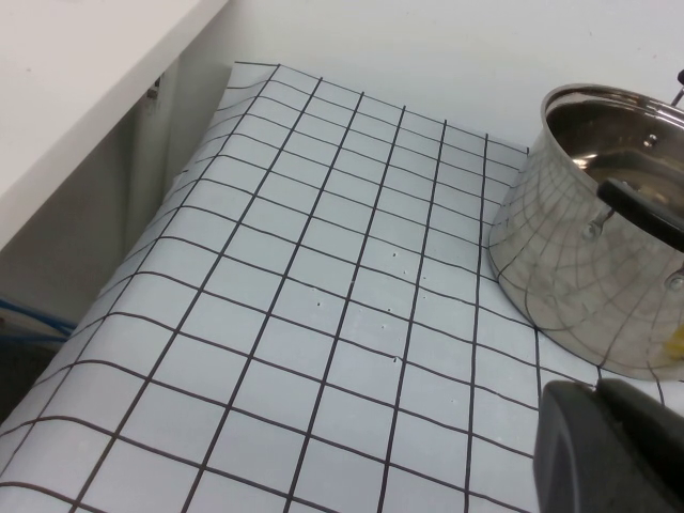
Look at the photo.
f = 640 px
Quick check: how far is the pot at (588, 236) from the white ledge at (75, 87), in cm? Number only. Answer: 38.5
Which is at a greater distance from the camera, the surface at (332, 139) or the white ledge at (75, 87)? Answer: surface at (332, 139)
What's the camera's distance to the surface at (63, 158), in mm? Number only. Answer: 444
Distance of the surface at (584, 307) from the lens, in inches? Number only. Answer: 18.8
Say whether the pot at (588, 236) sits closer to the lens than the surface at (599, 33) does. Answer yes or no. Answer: yes
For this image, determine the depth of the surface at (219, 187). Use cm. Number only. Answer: 53.9
